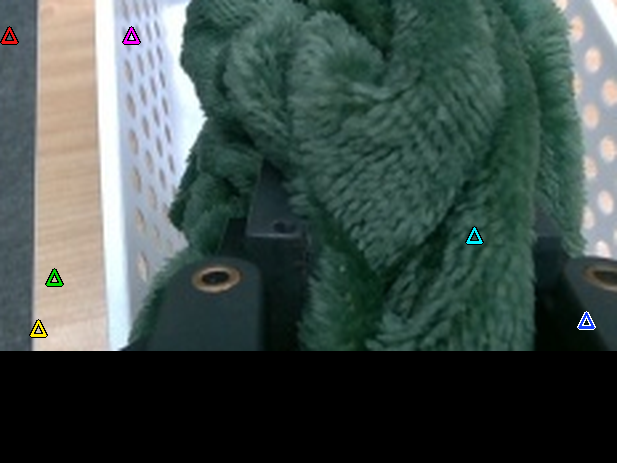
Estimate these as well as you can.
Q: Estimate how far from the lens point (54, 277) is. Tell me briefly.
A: 23.2 centimetres.
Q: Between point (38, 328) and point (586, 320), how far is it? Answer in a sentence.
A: The distance is about 21.4 centimetres.
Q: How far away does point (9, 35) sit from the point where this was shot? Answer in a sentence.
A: Its depth is about 103.5 centimetres.
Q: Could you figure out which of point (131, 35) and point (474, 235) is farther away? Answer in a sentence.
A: Point (131, 35) lies farther out.
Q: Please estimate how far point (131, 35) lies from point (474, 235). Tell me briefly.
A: 17.9 centimetres or so.
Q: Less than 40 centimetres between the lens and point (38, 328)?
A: yes
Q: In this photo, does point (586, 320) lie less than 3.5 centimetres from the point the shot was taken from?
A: no
